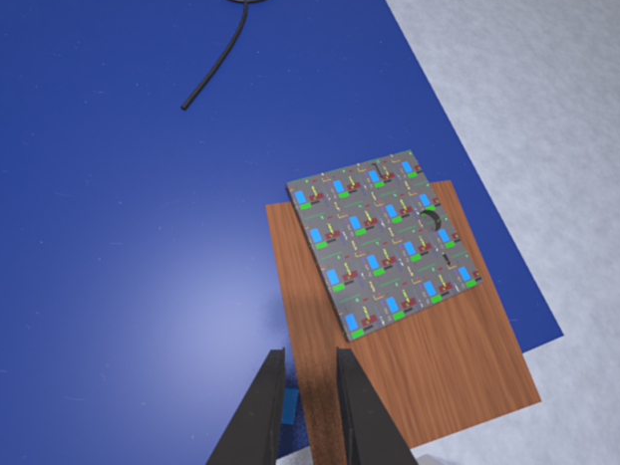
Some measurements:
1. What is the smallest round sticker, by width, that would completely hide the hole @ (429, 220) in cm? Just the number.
3
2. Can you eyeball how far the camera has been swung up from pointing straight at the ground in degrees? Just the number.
22
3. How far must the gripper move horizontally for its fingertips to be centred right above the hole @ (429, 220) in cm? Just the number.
24
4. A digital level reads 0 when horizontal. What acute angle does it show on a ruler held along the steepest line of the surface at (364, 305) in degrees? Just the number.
0
